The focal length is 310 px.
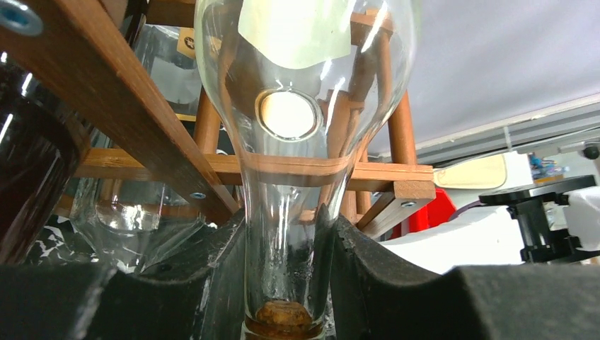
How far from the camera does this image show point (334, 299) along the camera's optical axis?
10.3 centimetres

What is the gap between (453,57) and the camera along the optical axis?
15.31 inches

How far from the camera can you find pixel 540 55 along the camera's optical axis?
377mm

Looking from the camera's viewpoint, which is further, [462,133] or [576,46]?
[462,133]

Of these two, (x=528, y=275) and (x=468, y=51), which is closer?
(x=528, y=275)

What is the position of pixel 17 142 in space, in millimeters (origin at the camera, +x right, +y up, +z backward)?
(-94, 10, -102)

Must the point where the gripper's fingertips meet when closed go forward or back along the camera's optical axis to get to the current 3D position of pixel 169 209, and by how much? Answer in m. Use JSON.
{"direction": "forward", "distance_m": 0.044}

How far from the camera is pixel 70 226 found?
23.2cm

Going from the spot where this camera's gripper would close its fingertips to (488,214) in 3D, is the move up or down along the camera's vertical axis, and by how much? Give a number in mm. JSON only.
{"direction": "down", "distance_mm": 27}

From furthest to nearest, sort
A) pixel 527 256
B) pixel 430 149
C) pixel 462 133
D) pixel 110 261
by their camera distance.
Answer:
pixel 430 149 → pixel 462 133 → pixel 527 256 → pixel 110 261

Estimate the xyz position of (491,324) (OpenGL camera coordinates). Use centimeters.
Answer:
(1.9, -1.5, -3.0)

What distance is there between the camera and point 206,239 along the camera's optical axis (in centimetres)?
9.5

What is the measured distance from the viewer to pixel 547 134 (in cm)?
44.7

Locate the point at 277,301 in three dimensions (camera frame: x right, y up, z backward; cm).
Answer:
(-0.6, -4.7, -11.1)

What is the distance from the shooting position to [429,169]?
15.6 centimetres

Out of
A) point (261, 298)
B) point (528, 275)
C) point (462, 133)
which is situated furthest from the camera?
point (462, 133)

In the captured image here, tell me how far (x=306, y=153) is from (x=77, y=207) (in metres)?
0.144

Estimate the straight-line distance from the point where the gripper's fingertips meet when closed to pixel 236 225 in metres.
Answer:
0.045

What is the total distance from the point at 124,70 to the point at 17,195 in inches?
2.88

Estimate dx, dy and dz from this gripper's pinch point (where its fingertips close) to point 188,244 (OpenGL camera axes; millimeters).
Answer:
(-66, -29, -49)

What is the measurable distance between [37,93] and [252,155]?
7.8 cm

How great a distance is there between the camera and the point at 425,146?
555 mm

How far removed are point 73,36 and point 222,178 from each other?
0.097m

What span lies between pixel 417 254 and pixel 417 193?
154 millimetres

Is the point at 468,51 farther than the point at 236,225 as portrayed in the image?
Yes

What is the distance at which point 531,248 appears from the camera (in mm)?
334

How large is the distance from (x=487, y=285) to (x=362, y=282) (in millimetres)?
34
